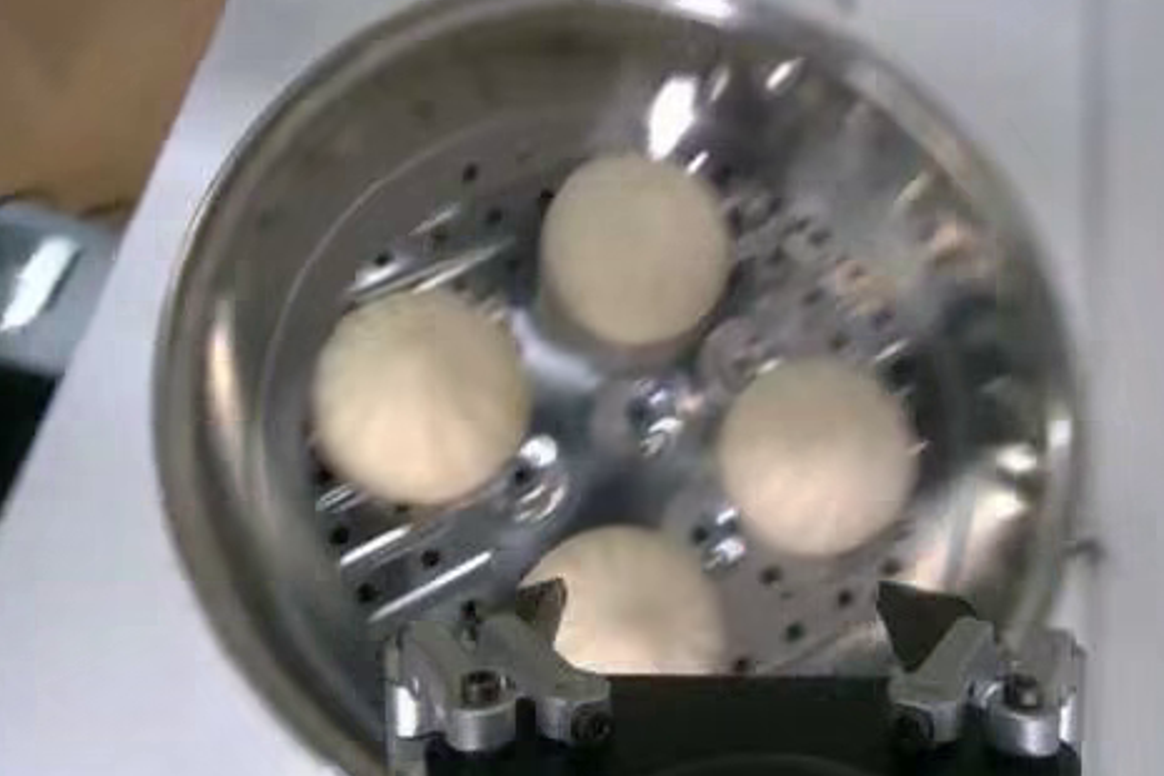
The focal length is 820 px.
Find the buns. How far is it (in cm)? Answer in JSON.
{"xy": [632, 251], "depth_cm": 30.4}
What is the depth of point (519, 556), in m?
0.307
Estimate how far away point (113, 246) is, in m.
0.970
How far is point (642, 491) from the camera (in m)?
0.321
